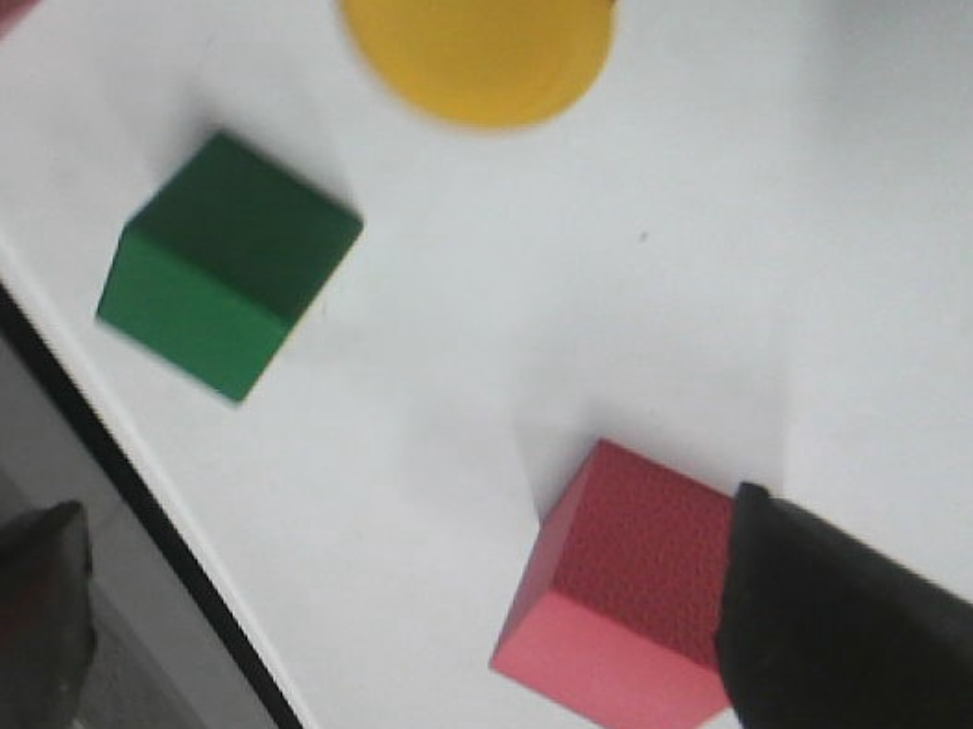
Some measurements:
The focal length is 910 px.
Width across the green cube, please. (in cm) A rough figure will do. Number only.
5
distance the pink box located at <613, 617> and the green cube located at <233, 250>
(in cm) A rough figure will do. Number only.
14
